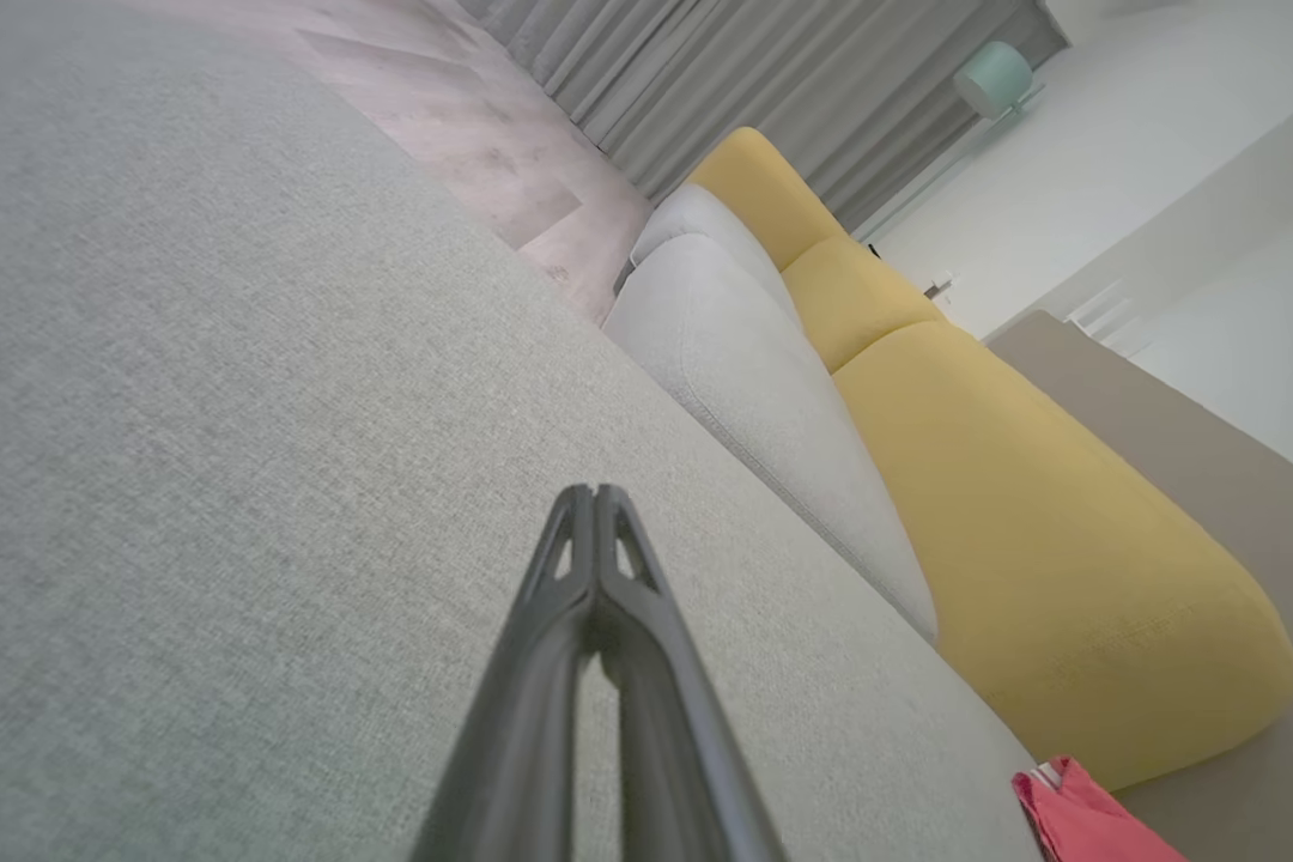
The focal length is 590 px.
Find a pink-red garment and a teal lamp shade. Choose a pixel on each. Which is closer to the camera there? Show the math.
Pink-red garment: at (1087, 830), depth ≈ 42.1 cm
Teal lamp shade: at (991, 82), depth ≈ 246.6 cm
Comparison: 42.1 < 246.6
Answer: pink-red garment
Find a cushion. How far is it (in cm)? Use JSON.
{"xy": [699, 327], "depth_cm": 82.2}
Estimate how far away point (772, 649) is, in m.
0.295
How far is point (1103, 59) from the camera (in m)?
2.390
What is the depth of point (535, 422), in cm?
27.4
